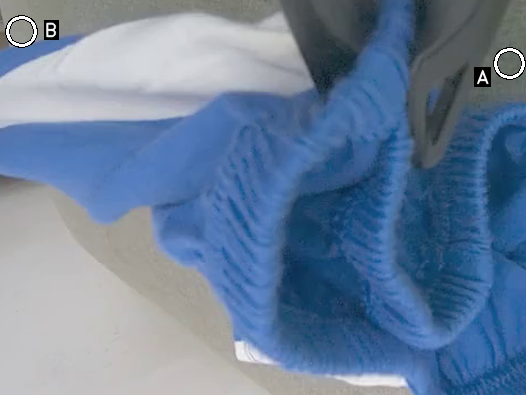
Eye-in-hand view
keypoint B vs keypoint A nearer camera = keypoint A
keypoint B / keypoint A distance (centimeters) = 46.1
